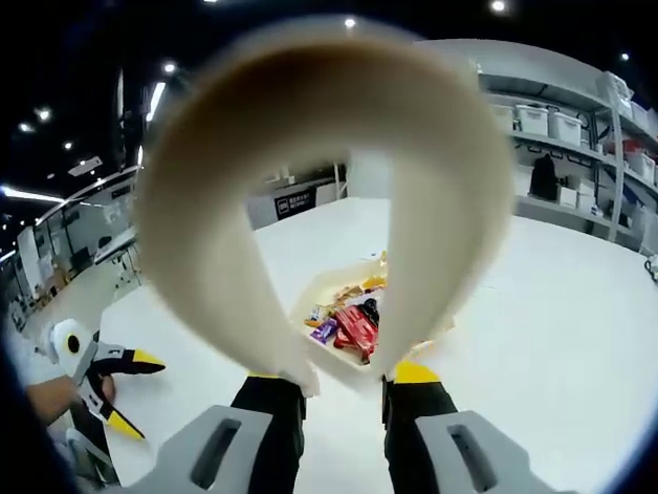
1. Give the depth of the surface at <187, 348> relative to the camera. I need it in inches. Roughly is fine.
10 inches.
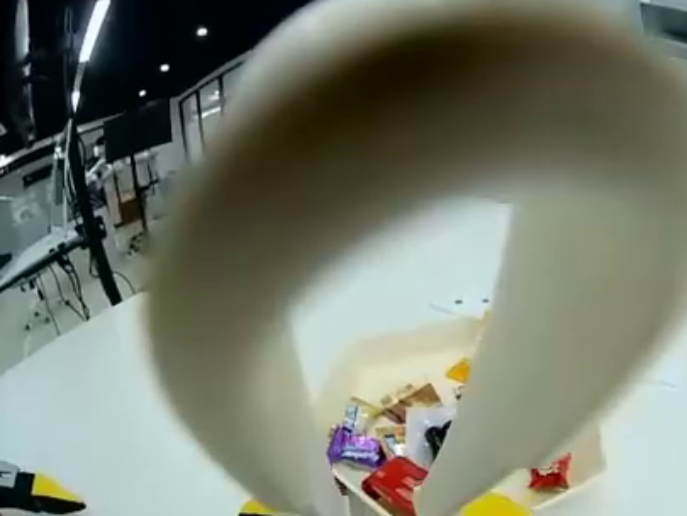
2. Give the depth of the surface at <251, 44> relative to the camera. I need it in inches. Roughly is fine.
167 inches.
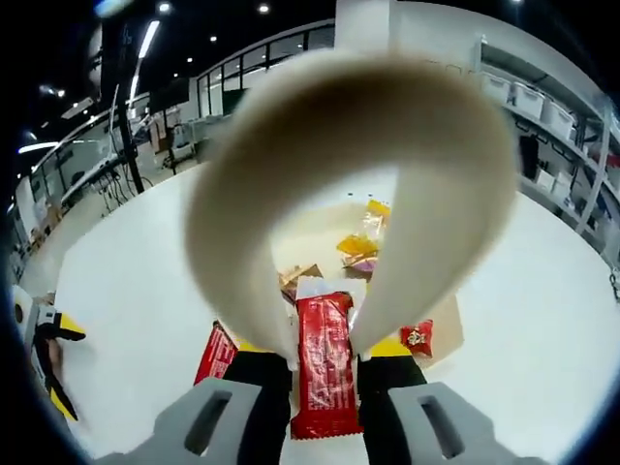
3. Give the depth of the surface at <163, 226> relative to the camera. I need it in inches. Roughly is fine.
11 inches.
